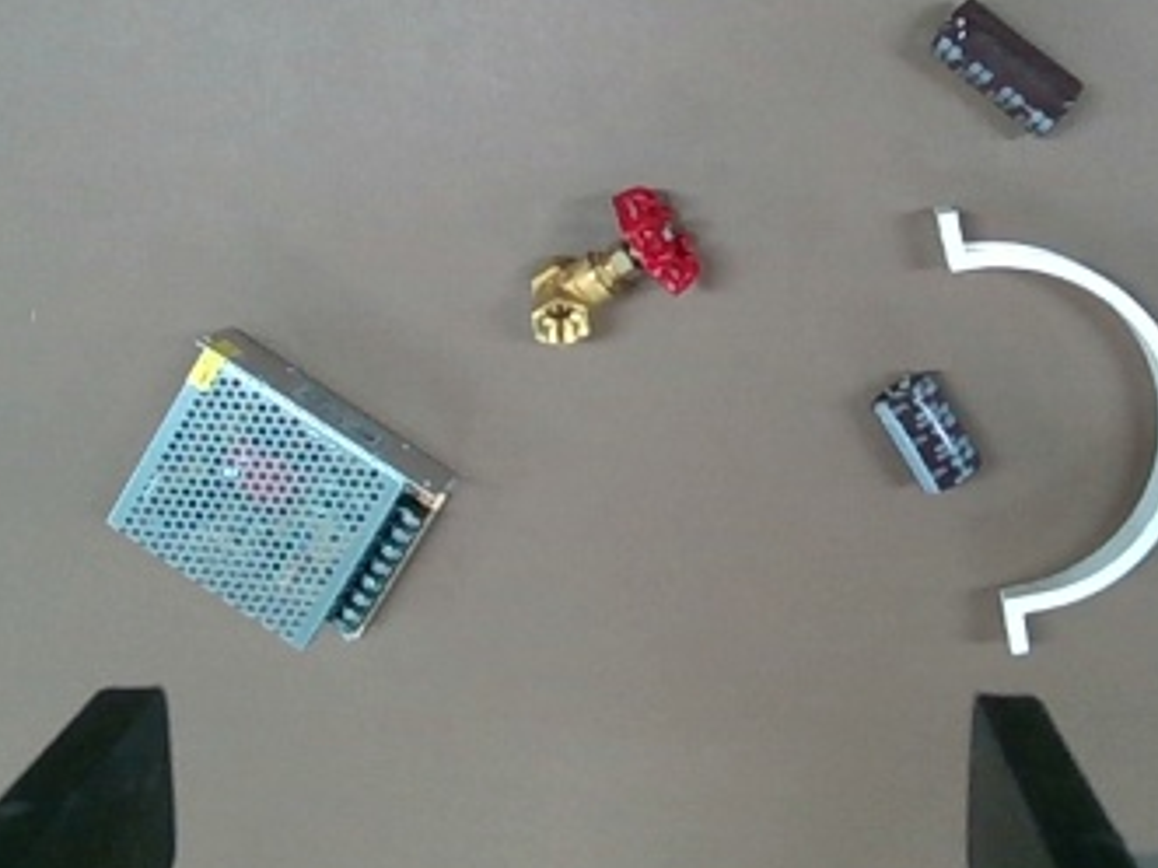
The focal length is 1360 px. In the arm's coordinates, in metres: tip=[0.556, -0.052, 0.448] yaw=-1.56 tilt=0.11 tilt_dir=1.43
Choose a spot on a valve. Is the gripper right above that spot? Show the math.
Valve: at (655, 250)
Going straight down, the gripper lands at: (745, 322)
Error right in the image ≈ -0.035 m
Error up in the image ≈ 0.036 m
Image right, in the arm's axes = (cos(yaw), sin(yaw)) = (cos(-1.56), sin(-1.56)) = (0.011, -1.000)
Image up, in the arm's axes = (-sin(yaw), cos(yaw)) = (1.000, 0.011)
Move = error right * image right + error up * image up = -0.035 * (0.011, -1.000) + 0.036 * (1.000, 0.011) = (0.036, 0.035) m
Target = tip + move = (0.556, -0.052) + (0.036, 0.035) = (0.592, -0.017) m
Distance to move = sqrt(0.036^2 + 0.035^2) = 0.050 m
Lined up (within 0.02 m)? 0.050 >= 0.02, so no
